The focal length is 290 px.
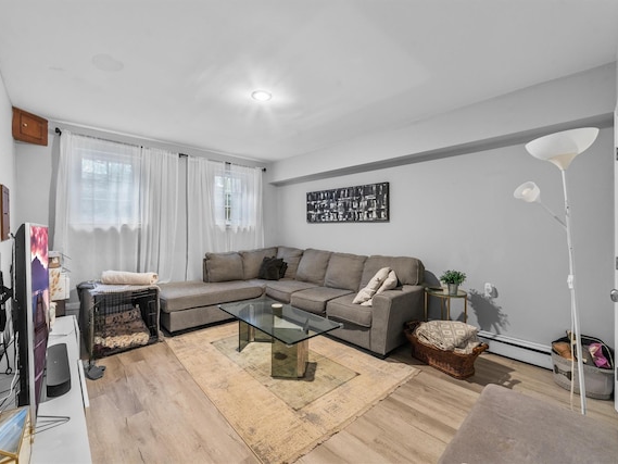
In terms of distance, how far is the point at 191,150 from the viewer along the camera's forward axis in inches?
169

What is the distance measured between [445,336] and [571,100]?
2156 mm

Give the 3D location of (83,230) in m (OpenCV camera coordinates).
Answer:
(-2.71, -0.01, 3.37)

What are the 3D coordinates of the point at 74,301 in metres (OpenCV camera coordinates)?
(-2.79, 0.83, 3.34)

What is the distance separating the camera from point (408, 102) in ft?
9.28

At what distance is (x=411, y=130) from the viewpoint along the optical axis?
337 cm

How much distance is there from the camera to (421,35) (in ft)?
6.10

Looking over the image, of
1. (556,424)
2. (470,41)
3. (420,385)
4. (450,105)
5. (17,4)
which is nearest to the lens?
(556,424)

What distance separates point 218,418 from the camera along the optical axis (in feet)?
6.19

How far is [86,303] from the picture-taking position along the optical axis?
2943 millimetres

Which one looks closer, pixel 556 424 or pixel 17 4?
pixel 556 424

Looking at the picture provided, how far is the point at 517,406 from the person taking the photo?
52.3 inches

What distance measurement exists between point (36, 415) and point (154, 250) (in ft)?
10.1

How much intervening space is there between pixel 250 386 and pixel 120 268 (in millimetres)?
2475

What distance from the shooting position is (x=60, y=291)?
104 inches

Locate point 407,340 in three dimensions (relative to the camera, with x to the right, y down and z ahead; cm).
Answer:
(102, 113, 308)

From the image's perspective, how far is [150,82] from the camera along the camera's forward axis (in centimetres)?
235

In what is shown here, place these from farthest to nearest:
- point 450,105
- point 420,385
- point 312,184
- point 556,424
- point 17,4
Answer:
point 312,184, point 450,105, point 420,385, point 17,4, point 556,424

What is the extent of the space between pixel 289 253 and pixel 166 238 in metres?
1.88

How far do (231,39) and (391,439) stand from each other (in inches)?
105

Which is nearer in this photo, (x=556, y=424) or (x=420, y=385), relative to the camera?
(x=556, y=424)

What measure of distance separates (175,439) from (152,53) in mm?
2500

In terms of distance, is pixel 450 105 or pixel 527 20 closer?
pixel 527 20
